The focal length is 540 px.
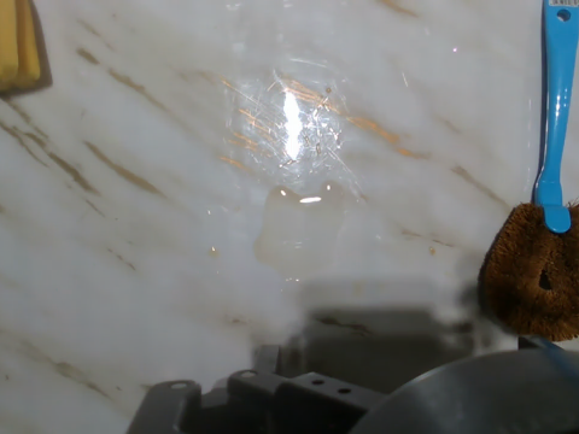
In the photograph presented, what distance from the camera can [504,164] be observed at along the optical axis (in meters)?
0.421

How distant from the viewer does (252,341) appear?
427 millimetres

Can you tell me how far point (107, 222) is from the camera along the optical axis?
429 millimetres

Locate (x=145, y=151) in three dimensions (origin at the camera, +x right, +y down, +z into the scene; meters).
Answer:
(-0.112, -0.051, 0.428)

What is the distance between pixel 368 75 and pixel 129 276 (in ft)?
0.798

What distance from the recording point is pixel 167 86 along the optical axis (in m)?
0.426

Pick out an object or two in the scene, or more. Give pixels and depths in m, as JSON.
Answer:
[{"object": "brush", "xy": [545, 229], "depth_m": 0.388}, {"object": "table", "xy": [148, 241], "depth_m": 0.429}]

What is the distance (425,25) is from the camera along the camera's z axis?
16.57 inches

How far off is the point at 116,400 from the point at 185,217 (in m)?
0.153

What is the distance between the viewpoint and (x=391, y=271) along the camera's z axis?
0.424 meters

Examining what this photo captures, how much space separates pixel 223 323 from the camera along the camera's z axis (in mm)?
428

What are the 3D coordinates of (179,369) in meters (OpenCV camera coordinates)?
(-0.086, 0.119, 0.429)

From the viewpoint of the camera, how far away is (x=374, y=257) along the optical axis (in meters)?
0.425

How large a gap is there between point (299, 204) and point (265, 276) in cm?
6.3

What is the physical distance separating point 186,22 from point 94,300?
0.747 ft
